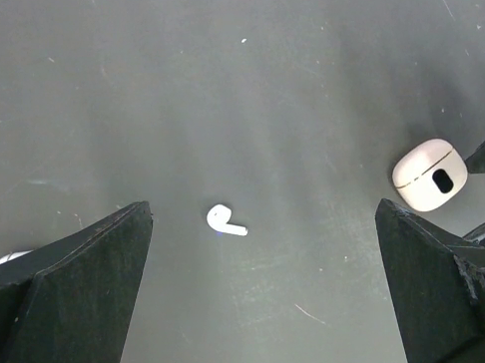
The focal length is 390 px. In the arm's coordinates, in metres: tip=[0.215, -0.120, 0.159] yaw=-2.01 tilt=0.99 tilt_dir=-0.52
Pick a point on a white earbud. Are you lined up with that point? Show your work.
White earbud: at (220, 214)
Where the gripper would land if it went straight down: (243, 209)
Offset right in the image ≈ -0.017 m
Offset up in the image ≈ -0.004 m
Image right, in the arm's axes = (cos(yaw), sin(yaw)) = (cos(-2.01), sin(-2.01)) = (-0.425, -0.905)
Image up, in the arm's axes = (-sin(yaw), cos(yaw)) = (0.905, -0.425)
Move = offset right * image right + offset up * image up = -0.017 * (-0.425, -0.905) + (-0.004) * (0.905, -0.425) = (0.004, 0.017) m
New position = tip + move = (0.215, -0.120) + (0.004, 0.017) = (0.219, -0.103) m
Length of the move = sqrt(0.004^2 + 0.017^2) = 0.017 m
Lined up (within 0.02 m)? 0.017 < 0.02, so yes
